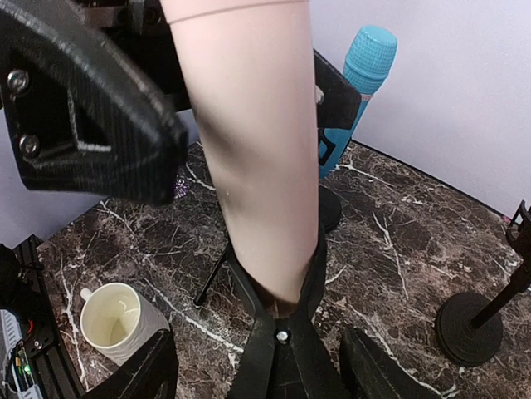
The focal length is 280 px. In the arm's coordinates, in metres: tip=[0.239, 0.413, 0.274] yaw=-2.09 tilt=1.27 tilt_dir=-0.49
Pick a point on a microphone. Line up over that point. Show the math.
Microphone: at (369, 58)
Going straight down, the gripper lands at: (258, 344)
Error right in the picture ~ 0.101 m
Error up in the picture ~ 0.210 m
Picture right, in the arm's axes = (cos(yaw), sin(yaw)) = (cos(-2.09), sin(-2.09)) = (-0.496, -0.868)
Picture up, in the arm's axes = (-sin(yaw), cos(yaw)) = (0.868, -0.496)
Move = error right * picture right + error up * picture up = 0.101 * (-0.496, -0.868) + 0.210 * (0.868, -0.496) = (0.132, -0.192) m
Goal = tip + move = (0.239, 0.413) + (0.132, -0.192) = (0.371, 0.221) m
Distance to move = sqrt(0.132**2 + (-0.192)**2) = 0.233 m
Already lined up (within 0.02 m)? 0.233 >= 0.02, so no
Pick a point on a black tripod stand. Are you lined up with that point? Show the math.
Black tripod stand: at (469, 326)
Going straight down, the gripper lands at: (258, 344)
Error right in the picture ~ 0.260 m
Error up in the picture ~ 0.060 m
Picture right, in the arm's axes = (cos(yaw), sin(yaw)) = (cos(-2.09), sin(-2.09)) = (-0.496, -0.868)
Picture up, in the arm's axes = (-sin(yaw), cos(yaw)) = (0.868, -0.496)
Move = error right * picture right + error up * picture up = 0.260 * (-0.496, -0.868) + 0.060 * (0.868, -0.496) = (-0.077, -0.255) m
Goal = tip + move = (0.239, 0.413) + (-0.077, -0.255) = (0.162, 0.158) m
Distance to move = sqrt((-0.077)**2 + (-0.255)**2) = 0.266 m
Lined up (within 0.02 m)? 0.266 >= 0.02, so no
